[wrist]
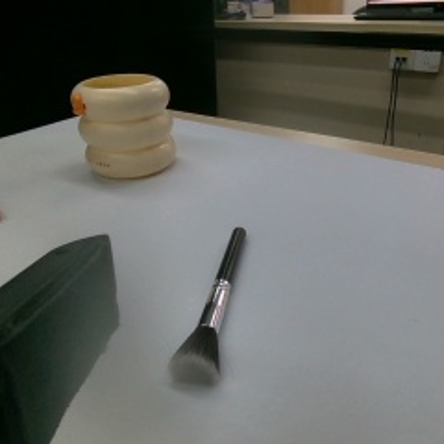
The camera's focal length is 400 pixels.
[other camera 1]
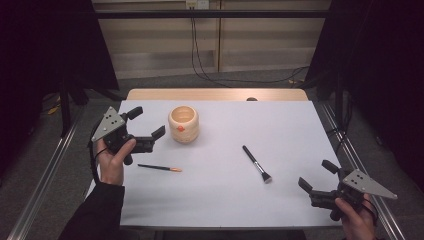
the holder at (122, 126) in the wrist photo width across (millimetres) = 96
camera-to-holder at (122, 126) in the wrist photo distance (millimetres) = 414
